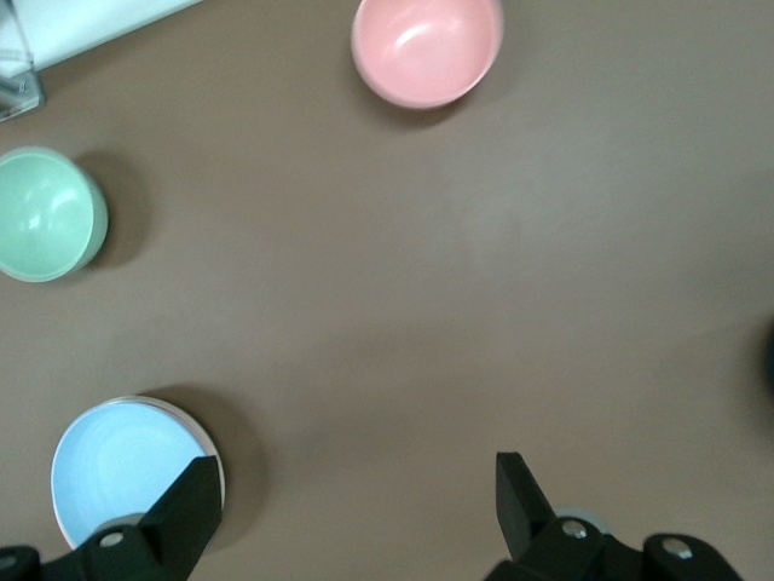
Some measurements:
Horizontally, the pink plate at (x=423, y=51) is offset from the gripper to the right.
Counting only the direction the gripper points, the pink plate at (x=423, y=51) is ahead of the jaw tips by 34.4 centimeters.
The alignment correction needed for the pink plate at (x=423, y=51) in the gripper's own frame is 4.9 centimeters right and 26.7 centimeters up.
